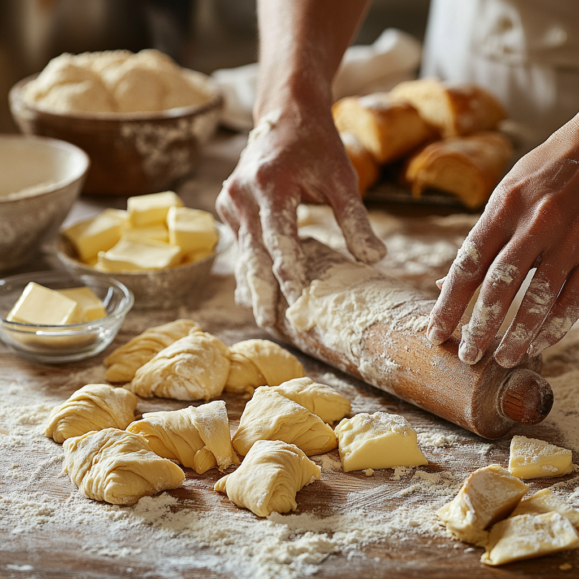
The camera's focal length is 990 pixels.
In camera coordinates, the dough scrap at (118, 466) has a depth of 810 millimetres.
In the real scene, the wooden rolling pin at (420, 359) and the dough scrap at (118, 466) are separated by 278 millimetres, point to point.
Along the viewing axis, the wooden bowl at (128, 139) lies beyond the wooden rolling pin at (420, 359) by 328 millimetres.
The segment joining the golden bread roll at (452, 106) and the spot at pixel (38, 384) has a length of 674 millimetres.
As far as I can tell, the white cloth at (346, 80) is 1492 millimetres from the camera.
